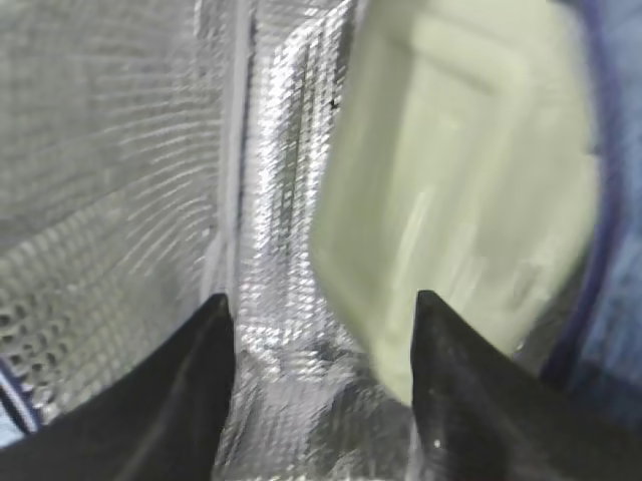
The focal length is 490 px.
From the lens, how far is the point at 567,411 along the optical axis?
72 millimetres

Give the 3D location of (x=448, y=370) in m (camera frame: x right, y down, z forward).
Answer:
(0.023, 0.027, 0.091)

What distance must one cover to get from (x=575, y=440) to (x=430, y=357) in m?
0.040

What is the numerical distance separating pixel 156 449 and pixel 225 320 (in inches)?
1.59

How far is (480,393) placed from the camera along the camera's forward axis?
77mm

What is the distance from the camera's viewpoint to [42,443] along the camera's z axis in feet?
0.212

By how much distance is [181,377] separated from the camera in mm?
84

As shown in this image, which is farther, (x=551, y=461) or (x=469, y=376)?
(x=469, y=376)

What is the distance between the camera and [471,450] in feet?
0.261

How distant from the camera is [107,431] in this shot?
6.8 centimetres

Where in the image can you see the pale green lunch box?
(461, 180)

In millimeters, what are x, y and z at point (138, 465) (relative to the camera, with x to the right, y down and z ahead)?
(-24, 31, 64)

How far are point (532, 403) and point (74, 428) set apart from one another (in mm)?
66

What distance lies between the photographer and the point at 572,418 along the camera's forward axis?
2.74 inches

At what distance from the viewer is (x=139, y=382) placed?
0.082 metres
